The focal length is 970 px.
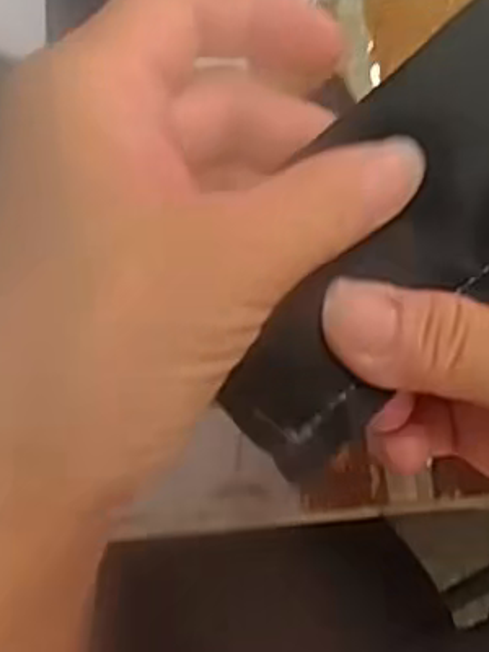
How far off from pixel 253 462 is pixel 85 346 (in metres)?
0.190

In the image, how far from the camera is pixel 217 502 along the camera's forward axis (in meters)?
0.348

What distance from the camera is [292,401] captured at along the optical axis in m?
0.210

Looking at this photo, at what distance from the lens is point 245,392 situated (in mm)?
209

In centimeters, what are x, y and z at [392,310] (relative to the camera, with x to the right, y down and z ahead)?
(3.1, -0.3, 20.3)

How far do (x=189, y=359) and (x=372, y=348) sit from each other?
0.160 feet

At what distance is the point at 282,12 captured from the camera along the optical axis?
20.7cm

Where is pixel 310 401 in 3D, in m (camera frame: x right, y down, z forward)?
(0.014, 0.017, 0.211)

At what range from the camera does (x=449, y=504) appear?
0.323 meters

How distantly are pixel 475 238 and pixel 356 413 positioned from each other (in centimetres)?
4.7

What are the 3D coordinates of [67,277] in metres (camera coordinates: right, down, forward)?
(-0.030, -0.008, 0.166)

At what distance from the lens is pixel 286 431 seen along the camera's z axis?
0.693 ft

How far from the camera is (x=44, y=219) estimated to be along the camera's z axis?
6.66 inches

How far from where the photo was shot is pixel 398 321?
202mm

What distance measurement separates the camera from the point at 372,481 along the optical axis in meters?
0.326
